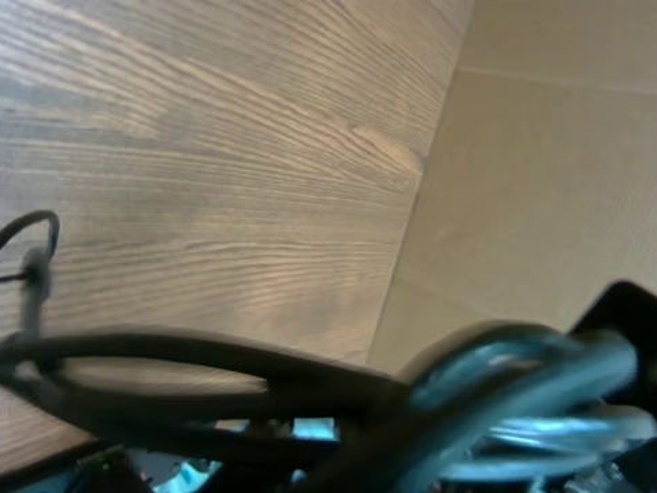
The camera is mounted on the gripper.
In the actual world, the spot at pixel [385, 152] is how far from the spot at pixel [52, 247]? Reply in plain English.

Close to 48.0 cm.

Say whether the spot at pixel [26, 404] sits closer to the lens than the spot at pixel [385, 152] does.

yes

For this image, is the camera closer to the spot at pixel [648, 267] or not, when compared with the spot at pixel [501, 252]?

yes

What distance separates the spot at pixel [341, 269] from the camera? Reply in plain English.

Looks like 68.9 cm.

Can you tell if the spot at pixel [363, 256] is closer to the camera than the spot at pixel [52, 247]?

no

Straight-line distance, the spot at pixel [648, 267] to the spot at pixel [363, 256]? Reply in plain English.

The distance is about 40.7 cm.

